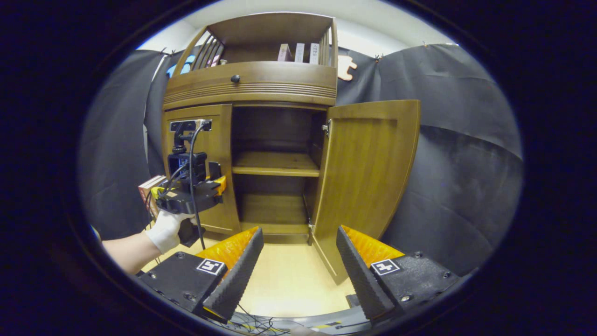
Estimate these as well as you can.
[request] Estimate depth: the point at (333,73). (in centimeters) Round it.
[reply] 35 cm
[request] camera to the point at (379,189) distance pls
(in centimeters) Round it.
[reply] 22 cm
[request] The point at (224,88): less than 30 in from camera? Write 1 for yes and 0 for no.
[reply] 1
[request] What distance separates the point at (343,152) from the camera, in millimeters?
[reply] 335 mm
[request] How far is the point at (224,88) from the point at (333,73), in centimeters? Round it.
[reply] 33 cm
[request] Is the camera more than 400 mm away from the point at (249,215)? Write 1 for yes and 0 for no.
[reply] 1
